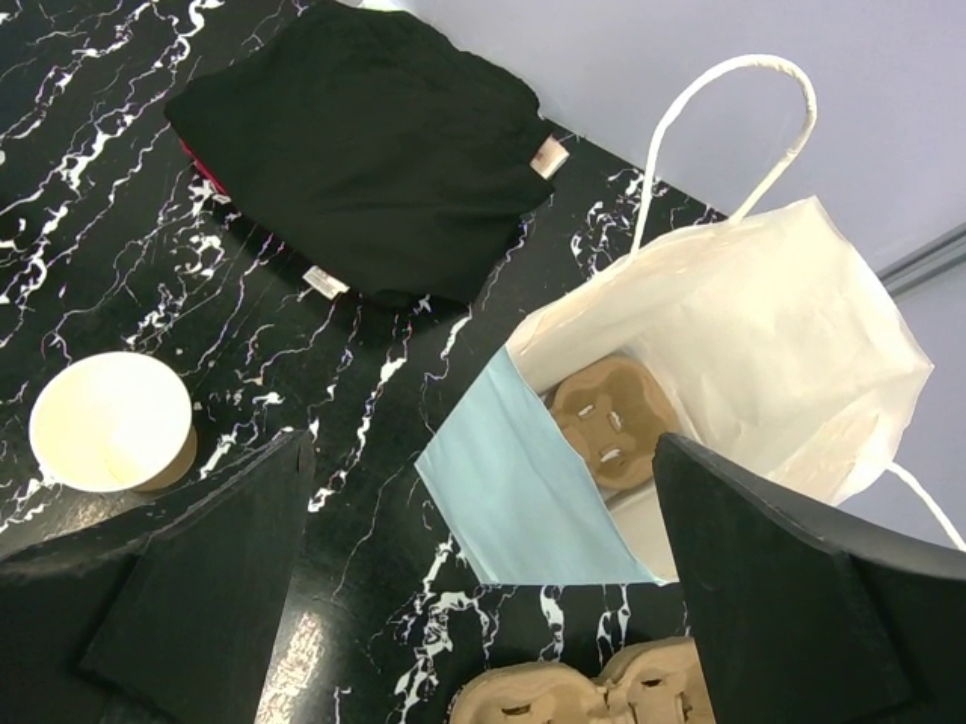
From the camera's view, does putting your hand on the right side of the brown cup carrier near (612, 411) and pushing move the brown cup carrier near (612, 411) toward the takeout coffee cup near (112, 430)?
yes

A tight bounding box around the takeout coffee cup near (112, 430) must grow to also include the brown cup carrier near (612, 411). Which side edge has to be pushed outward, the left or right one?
right

